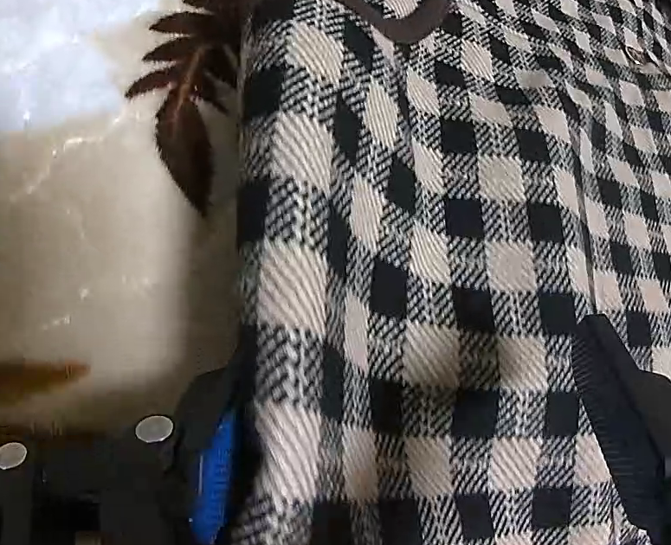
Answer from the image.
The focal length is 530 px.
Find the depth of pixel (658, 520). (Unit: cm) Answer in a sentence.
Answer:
Pixel (658, 520) lies at roughly 7 cm from the camera.
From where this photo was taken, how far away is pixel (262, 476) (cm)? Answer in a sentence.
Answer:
Seen from the camera, pixel (262, 476) lies at a depth of 9 cm.
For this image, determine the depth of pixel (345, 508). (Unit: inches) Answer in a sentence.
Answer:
The camera is separated from pixel (345, 508) by 4 in.
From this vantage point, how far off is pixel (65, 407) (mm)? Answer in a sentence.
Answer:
The camera sees pixel (65, 407) at a depth of 101 mm.
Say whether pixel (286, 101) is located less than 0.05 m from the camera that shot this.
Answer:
No.
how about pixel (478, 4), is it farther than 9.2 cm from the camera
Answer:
Yes.
